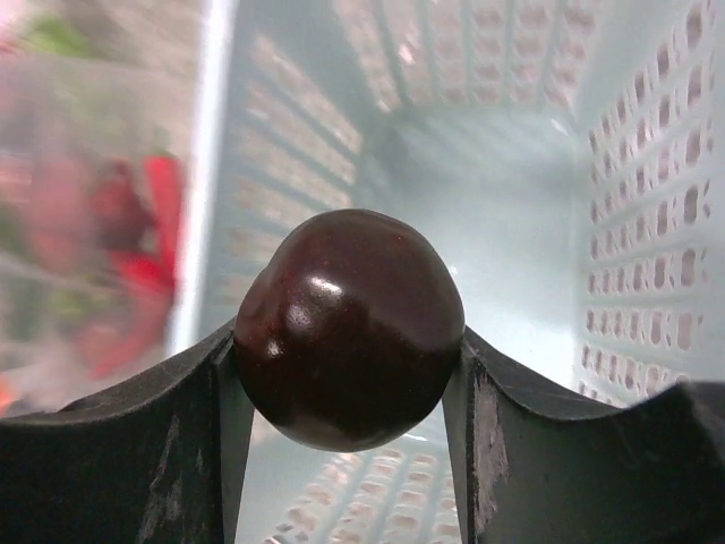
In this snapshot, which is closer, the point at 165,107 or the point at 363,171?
the point at 363,171

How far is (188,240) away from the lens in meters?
0.178

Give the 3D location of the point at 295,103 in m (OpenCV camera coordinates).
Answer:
(-0.040, -0.086, 0.231)

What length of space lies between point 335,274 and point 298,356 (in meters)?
0.020

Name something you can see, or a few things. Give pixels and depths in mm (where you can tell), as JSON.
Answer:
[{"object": "light-blue basket", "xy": [634, 226]}, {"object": "dark red round toy fruit", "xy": [350, 330], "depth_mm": 99}]

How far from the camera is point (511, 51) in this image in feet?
0.825

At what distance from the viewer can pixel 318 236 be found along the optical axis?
0.346 ft

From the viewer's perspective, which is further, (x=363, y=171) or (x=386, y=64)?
(x=363, y=171)

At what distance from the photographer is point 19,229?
0.329 metres

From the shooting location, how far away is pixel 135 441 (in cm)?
6.8

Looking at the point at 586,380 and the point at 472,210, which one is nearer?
the point at 586,380

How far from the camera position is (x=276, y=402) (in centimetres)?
10.7

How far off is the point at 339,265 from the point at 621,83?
0.206m

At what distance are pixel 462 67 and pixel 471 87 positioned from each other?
23 mm

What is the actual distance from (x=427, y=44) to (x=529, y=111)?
0.320ft

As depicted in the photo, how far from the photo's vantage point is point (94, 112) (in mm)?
365

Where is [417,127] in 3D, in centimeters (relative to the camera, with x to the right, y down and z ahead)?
(3.4, -10.3, 32.6)

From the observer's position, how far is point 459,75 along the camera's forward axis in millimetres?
279
